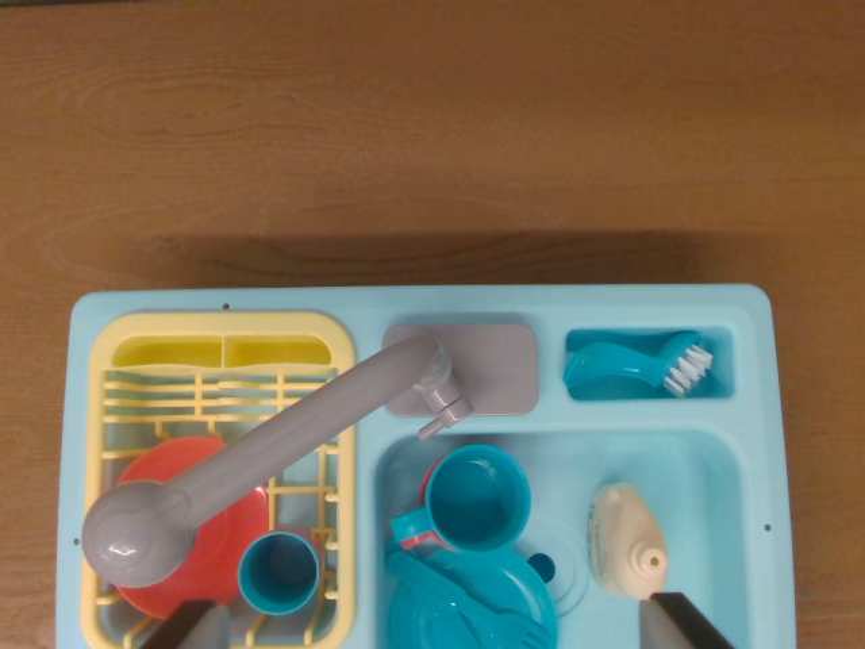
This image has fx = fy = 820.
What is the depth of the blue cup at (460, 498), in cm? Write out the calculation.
Physical size ≈ 5.5 cm
Edges: (460, 449), (460, 550)
Apparent size = 550 - 449 = 101 px
Depth = focal length * physical size / apparent size = 820 * 5.5 / 101 = 44.7 cm
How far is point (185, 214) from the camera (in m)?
0.562
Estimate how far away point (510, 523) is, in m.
0.461
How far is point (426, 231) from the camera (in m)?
0.561
